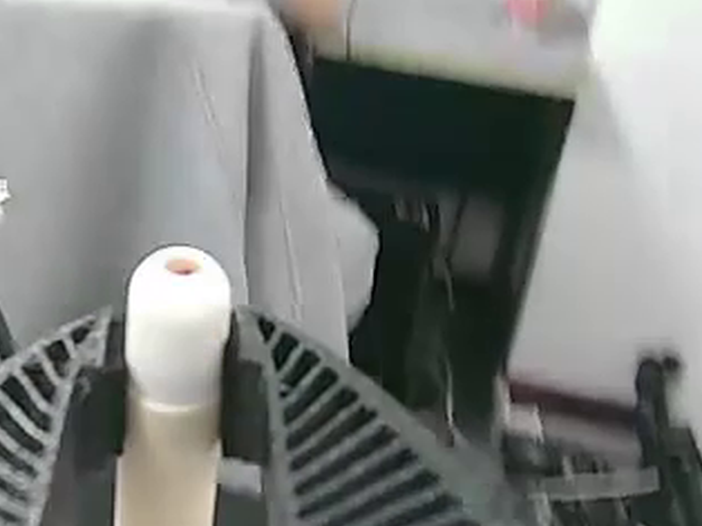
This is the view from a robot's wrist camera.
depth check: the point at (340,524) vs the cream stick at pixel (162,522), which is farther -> the cream stick at pixel (162,522)
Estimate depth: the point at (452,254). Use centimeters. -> 160.1 cm
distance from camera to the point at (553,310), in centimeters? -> 177.8 cm
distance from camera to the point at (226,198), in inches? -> 26.5 in
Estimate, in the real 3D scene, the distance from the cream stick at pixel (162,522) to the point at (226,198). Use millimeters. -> 544 mm
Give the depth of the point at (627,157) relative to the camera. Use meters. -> 1.660 m
